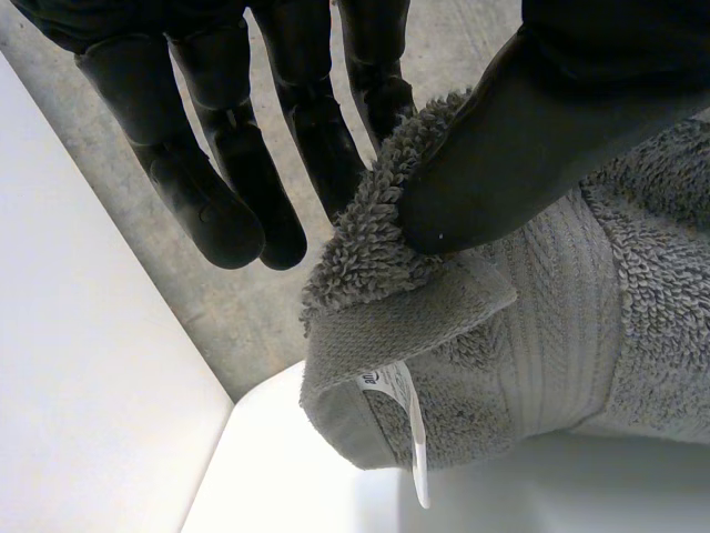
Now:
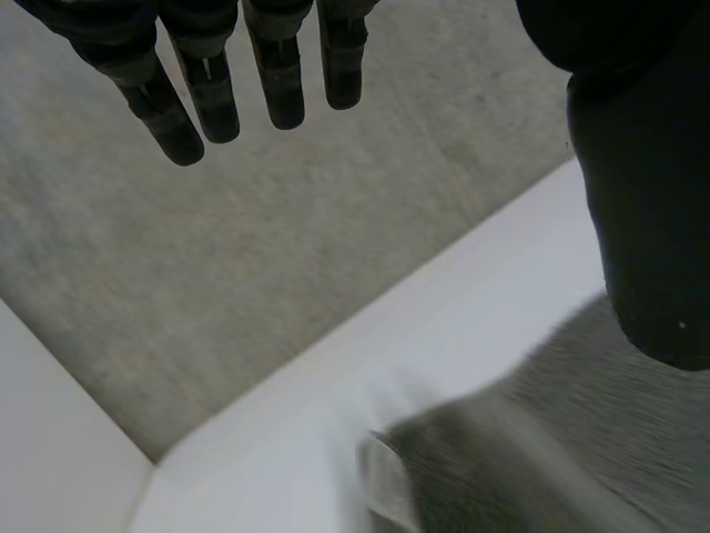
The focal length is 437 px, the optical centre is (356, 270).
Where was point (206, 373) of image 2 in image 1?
[286, 328]
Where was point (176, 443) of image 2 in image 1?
[253, 386]
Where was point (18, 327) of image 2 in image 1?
[136, 265]
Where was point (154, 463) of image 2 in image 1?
[234, 402]
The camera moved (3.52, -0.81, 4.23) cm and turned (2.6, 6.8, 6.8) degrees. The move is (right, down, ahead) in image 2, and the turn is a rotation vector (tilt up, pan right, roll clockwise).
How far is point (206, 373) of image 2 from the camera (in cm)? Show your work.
Match in image 1: (286, 328)
Lens distortion: small
With the camera's turn undone = (286, 328) rotated by (-2.6, -6.8, -6.8) degrees = (240, 361)
Disparity in x = 240 - 206 = 34 px
Pixels from centre = 240 - 356 = -116 px
Depth = (focal length * move right - pixels from centre * move ahead) / disparity = (437 * 3.52 - (-116) * 4.23) / 34 = (1538.24 - (-490.68)) / 34 = 2028.92 / 34 = 59.7 cm
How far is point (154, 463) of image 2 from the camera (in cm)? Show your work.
Match in image 1: (234, 402)
Lens distortion: small
With the camera's turn undone = (234, 402) rotated by (-2.6, -6.8, -6.8) degrees = (193, 447)
Disparity in x = 193 - 154 = 39 px
Pixels from centre = 193 - 356 = -163 px
Depth = (focal length * move right - pixels from centre * move ahead) / disparity = (437 * 3.52 - (-163) * 4.23) / 39 = (1538.24 - (-689.49)) / 39 = 2227.73 / 39 = 57.1 cm
